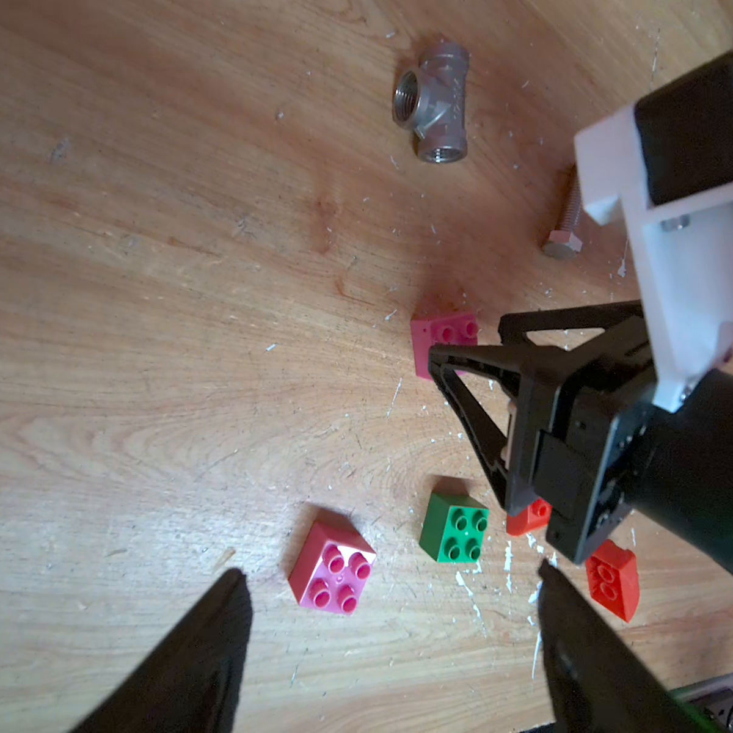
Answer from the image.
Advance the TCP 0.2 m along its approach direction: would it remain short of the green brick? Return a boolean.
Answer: false
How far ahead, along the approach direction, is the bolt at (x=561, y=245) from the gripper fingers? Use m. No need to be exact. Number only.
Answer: 0.20
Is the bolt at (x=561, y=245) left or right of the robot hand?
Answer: right
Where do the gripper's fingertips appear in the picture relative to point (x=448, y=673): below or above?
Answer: above
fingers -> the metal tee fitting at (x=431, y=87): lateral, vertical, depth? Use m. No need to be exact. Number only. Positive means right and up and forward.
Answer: 0.02, 0.11, 0.17
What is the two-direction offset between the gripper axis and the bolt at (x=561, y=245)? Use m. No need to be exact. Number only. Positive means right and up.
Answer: 0.11, 0.03
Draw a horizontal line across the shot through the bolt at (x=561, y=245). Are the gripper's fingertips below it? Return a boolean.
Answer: true
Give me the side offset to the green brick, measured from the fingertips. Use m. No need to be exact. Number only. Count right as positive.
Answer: 0.04
